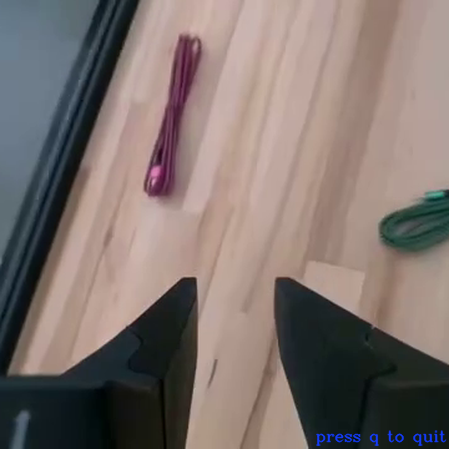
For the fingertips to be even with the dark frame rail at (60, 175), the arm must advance 12 inches.
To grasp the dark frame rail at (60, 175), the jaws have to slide left.
